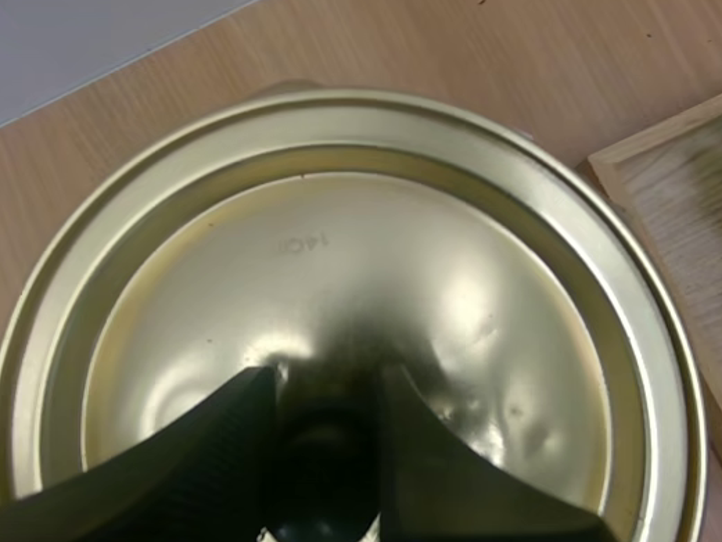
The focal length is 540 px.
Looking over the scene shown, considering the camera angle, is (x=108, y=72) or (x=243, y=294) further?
(x=108, y=72)

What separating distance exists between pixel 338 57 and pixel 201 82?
0.070 metres

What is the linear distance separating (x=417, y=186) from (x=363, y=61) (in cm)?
14.7

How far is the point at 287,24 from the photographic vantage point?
274mm

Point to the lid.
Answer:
[349, 261]

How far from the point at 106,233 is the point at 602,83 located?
225mm

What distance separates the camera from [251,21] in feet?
0.906

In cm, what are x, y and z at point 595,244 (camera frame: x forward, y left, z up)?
(13.9, -6.2, 0.7)

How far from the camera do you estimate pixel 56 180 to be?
0.900 feet

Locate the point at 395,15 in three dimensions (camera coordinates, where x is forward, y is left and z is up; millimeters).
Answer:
(268, -17, 127)

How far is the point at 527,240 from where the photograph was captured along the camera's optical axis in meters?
0.143

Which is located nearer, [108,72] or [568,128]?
[568,128]

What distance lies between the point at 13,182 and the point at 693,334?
0.324 meters

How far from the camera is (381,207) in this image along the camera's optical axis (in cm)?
14.4

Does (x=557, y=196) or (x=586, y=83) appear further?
(x=586, y=83)

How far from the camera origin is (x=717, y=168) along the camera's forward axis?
23.0 centimetres

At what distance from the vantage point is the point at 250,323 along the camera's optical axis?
0.463 ft

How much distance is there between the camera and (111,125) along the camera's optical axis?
275 millimetres
